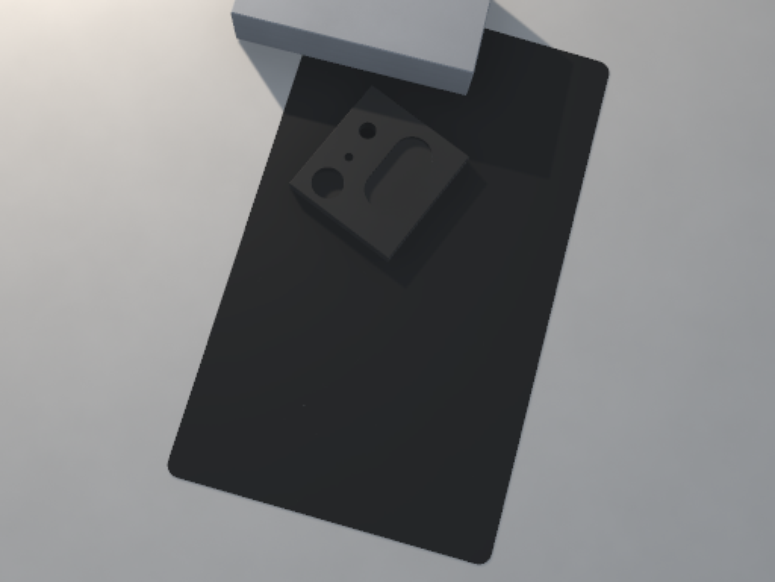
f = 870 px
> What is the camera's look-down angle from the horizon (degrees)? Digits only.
78
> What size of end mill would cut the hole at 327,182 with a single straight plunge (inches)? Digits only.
1
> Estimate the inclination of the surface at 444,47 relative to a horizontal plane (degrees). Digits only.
0
